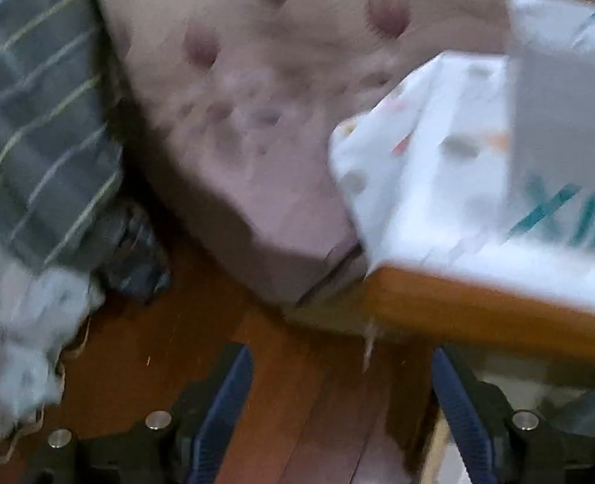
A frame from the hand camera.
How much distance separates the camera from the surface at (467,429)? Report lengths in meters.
0.076 m
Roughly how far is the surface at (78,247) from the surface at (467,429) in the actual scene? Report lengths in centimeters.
81.2 cm
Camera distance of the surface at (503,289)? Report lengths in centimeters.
16.4 cm
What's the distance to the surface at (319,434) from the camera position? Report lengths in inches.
23.0 in
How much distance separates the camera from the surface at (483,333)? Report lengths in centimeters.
16.7 cm
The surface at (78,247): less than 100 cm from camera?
yes
